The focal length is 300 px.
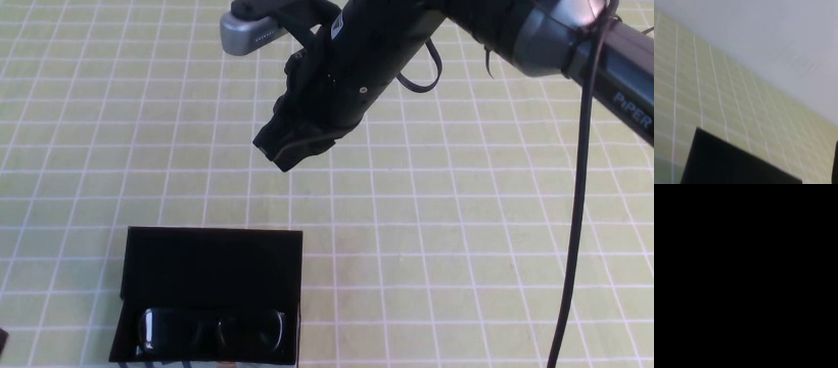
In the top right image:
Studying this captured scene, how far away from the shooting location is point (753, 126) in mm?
572

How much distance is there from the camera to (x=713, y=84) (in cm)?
59.1

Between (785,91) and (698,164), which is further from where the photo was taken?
(785,91)

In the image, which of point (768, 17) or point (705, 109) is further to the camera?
point (768, 17)

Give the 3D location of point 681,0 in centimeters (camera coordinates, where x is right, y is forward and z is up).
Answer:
(-14.8, 69.5, 21.0)

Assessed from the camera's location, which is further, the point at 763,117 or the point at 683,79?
the point at 763,117

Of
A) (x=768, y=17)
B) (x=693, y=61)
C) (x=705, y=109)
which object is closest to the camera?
(x=705, y=109)

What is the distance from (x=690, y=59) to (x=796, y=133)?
30.2 centimetres

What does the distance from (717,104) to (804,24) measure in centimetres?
36.3

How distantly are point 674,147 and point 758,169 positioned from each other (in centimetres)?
12.2

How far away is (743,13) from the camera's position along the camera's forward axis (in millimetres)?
731

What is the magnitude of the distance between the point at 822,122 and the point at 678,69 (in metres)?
0.55

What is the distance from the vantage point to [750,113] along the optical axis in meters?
0.61

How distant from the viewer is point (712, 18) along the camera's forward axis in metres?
0.73

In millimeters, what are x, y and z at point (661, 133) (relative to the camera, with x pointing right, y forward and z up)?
(-105, 372, -52)

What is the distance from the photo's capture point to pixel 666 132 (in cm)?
38.0

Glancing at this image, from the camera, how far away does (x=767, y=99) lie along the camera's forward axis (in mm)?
752

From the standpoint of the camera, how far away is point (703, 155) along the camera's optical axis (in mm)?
273

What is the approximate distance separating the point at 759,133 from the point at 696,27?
329 mm

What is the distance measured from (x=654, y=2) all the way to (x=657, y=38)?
156 millimetres

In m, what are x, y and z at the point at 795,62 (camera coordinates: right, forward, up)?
(0.139, 0.835, 0.084)

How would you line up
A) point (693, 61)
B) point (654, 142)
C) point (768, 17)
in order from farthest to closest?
point (768, 17) > point (693, 61) > point (654, 142)

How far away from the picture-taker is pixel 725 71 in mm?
696
